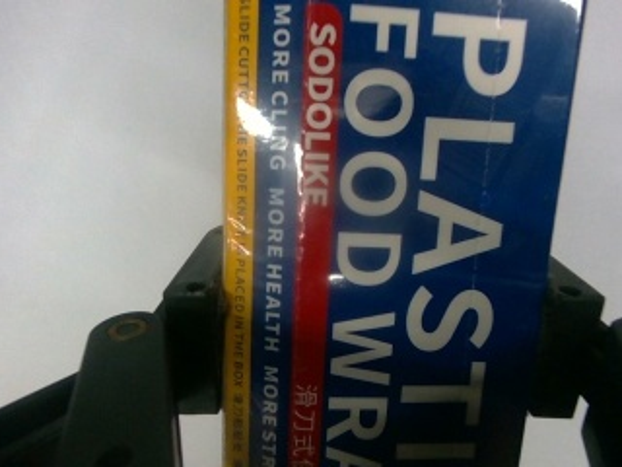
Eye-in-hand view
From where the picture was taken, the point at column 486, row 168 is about 61 mm away.
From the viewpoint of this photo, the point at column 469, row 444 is 68 mm away.
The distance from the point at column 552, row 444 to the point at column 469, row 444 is 193 mm.
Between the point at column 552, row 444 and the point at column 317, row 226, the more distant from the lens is the point at column 552, row 444.
